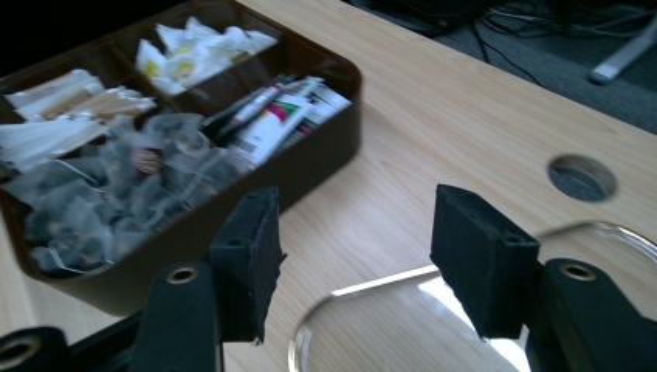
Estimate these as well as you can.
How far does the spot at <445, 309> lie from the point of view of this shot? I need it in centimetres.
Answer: Approx. 21 cm
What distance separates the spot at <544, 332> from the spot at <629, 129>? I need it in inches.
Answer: Approx. 13 in
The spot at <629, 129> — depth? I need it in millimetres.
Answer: Approx. 292 mm
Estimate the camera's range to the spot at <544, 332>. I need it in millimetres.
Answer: Approx. 64 mm
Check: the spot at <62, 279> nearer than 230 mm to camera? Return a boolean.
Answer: True
